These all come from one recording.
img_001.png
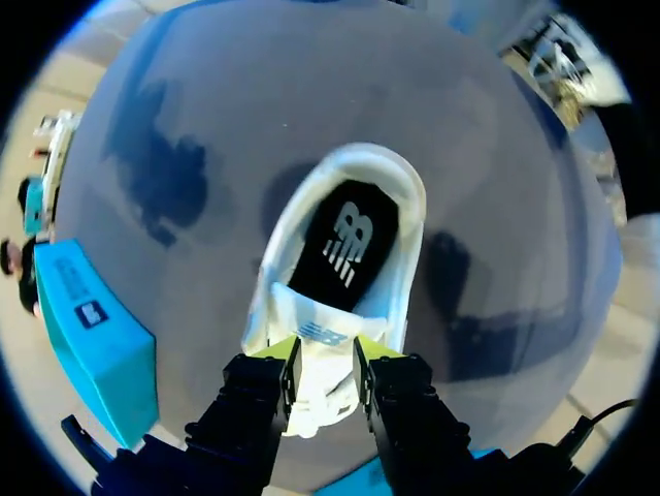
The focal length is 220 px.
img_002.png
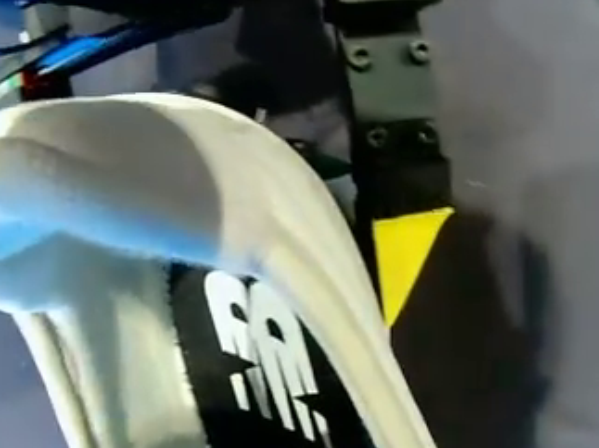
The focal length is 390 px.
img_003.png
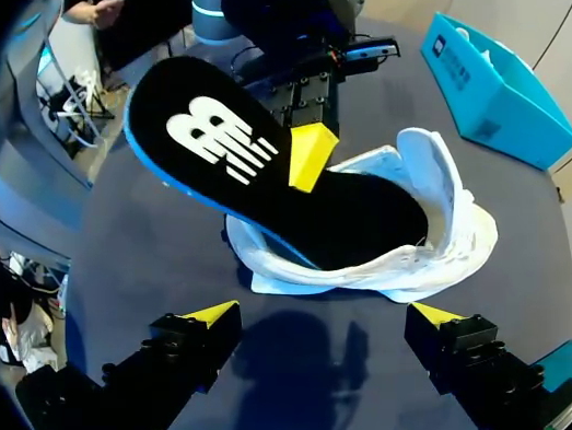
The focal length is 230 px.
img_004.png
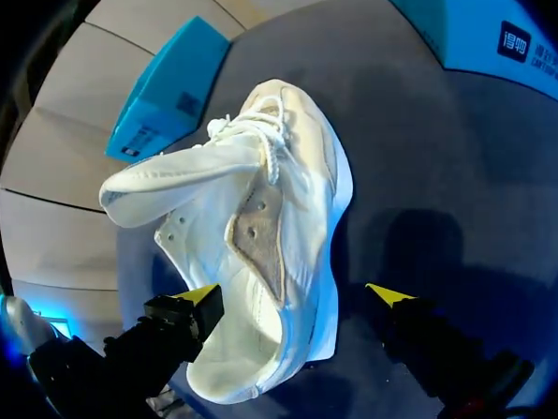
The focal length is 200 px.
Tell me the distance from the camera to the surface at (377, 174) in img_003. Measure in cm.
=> Estimated at 16.3 cm.
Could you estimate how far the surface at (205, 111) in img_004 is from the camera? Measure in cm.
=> Roughly 34.0 cm.
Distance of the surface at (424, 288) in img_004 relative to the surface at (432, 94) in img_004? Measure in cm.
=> It comes to 19.5 cm.
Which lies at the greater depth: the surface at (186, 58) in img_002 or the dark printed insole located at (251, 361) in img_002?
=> The surface at (186, 58) in img_002 is more distant.
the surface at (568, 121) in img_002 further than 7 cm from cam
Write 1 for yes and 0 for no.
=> 1
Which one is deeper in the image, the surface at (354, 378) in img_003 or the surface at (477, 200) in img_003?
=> The surface at (477, 200) in img_003 is the more distant one.
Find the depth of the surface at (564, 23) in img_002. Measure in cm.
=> Depth: 13.2 cm.
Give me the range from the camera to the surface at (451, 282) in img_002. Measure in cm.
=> Estimated at 13.7 cm.
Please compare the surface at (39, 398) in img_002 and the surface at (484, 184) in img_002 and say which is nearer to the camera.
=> I'd say the surface at (484, 184) in img_002.
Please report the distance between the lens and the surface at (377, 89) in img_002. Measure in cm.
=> Approximately 8.5 cm.
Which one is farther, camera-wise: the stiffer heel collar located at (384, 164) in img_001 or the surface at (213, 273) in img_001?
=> The surface at (213, 273) in img_001 is further.
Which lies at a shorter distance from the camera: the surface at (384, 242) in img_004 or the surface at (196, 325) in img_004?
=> The surface at (196, 325) in img_004 sits closer.
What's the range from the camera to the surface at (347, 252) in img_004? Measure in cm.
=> 16.3 cm from the camera.
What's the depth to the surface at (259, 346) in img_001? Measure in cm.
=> About 11.3 cm.
